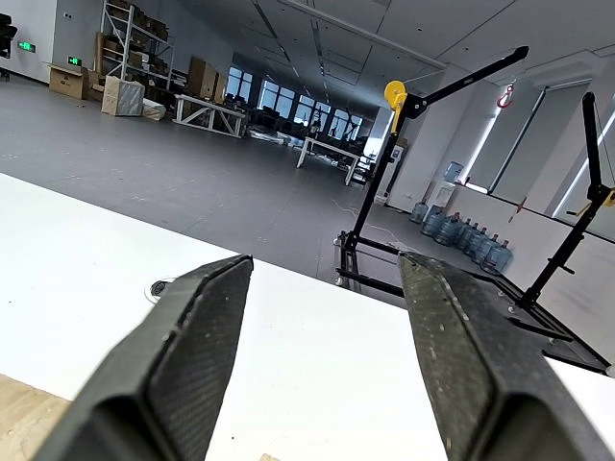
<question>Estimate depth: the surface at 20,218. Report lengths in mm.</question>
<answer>It's roughly 347 mm from the lens.</answer>
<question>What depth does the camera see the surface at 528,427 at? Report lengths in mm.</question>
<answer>About 50 mm from the camera.</answer>
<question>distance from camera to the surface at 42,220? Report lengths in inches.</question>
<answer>Its depth is about 14.2 in.</answer>
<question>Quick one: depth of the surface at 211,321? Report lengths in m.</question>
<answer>About 0.070 m from the camera.</answer>
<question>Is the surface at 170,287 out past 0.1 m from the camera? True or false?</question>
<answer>False.</answer>
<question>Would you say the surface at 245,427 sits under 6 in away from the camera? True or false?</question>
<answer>False.</answer>
